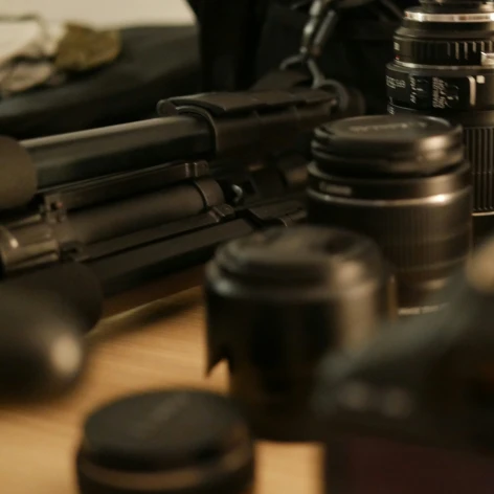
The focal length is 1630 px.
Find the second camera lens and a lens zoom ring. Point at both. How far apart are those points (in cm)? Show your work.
Second camera lens: pixel (398, 195), depth ≈ 69.0 cm
Lens zoom ring: pixel (405, 229), depth ≈ 69.6 cm
Offset across the image ≈ 1.5 cm
Depth offset = 69.6 - 69.0 = 0.6 cm
Total distance = sqrt(offset across the image^2 + depth offset^2) = sqrt(1.5^2 + 0.6^2) = 1.6 cm
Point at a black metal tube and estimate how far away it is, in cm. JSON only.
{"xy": [117, 149], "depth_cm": 75.8}
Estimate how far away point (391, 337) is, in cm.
52.6
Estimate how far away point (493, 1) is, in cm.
80.9
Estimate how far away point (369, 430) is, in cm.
51.7
